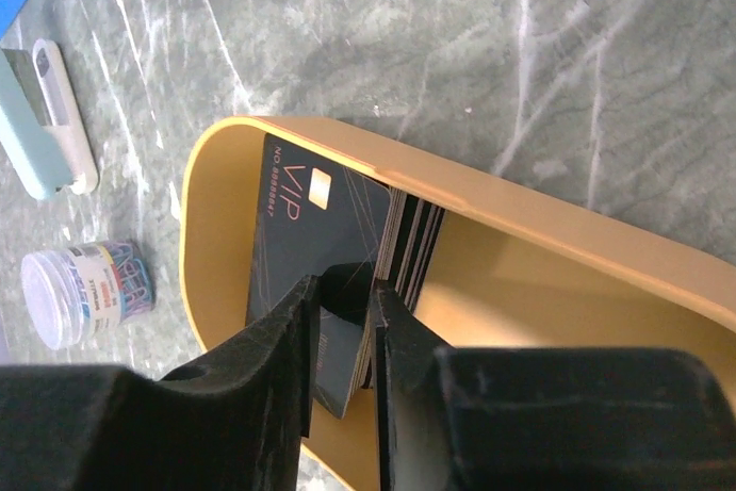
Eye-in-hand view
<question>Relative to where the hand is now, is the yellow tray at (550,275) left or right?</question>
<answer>Right.</answer>
